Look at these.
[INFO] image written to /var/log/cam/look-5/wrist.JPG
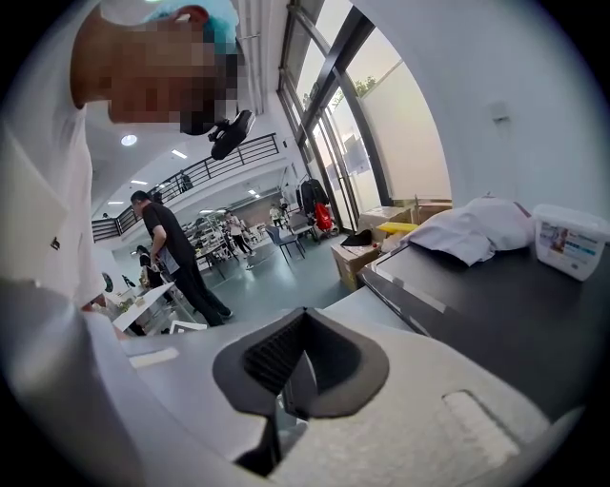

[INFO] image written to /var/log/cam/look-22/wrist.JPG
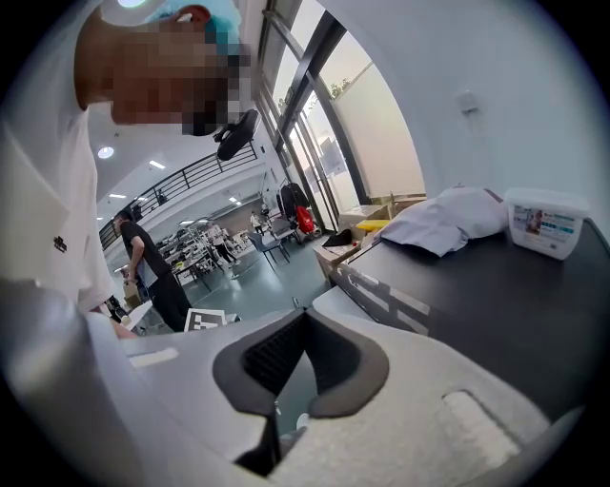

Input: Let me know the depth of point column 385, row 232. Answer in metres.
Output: 0.37 m.
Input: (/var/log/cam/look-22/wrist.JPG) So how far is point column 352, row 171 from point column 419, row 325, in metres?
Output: 1.77 m.
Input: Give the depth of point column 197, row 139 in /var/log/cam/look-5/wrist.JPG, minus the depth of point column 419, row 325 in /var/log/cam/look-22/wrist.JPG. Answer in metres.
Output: 3.57 m.
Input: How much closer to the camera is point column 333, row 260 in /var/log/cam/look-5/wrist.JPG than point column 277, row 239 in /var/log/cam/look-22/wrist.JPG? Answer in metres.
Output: 0.60 m.
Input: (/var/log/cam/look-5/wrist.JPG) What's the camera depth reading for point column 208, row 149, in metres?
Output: 3.90 m.
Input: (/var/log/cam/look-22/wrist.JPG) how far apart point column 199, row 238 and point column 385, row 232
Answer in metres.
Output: 5.05 m.
